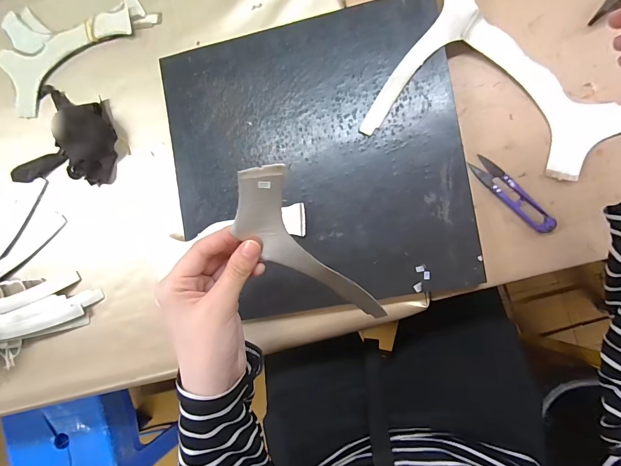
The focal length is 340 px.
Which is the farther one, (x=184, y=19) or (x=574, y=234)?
(x=184, y=19)

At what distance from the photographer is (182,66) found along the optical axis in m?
0.38

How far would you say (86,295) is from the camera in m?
0.40

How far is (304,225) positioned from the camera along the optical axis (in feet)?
1.15

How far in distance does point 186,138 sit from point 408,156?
0.23 metres

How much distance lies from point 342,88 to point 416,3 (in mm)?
108

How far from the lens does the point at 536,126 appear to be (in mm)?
355

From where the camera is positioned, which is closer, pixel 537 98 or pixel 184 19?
pixel 537 98

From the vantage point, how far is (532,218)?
0.35m

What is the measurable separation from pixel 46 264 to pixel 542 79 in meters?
0.60

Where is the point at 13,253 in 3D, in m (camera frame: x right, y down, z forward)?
(-0.372, 0.026, 0.409)

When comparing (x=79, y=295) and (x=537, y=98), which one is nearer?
(x=537, y=98)

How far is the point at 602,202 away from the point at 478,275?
142 mm

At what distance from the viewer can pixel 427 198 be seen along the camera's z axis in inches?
13.47

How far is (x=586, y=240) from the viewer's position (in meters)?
0.34

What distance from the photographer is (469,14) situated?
0.35 m

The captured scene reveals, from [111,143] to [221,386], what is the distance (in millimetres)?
315

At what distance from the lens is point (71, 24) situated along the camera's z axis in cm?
41.3

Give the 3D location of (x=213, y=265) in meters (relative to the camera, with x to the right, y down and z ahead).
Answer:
(-0.078, 0.026, 0.266)

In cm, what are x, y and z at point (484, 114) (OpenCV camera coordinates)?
(18.1, -12.3, 36.5)

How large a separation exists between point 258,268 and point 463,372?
42.4 cm
